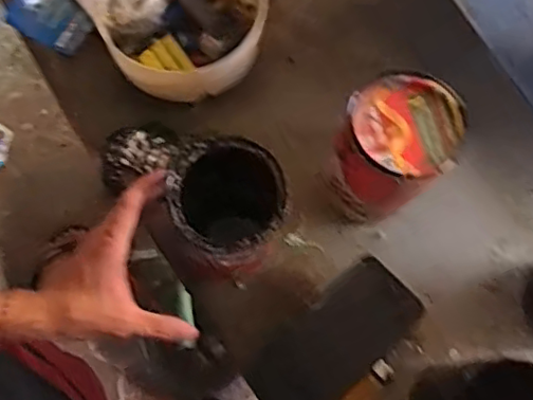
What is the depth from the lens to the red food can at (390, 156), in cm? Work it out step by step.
Edges: (390, 73), (390, 215)
True span across the view ≈ 13.4 cm
Apparent span = 215 - 73 = 142 px
Focal length ≈ 620 px
Depth = focal length * true span / apparent span = 620 * 13.4 / 142 = 58.5 cm
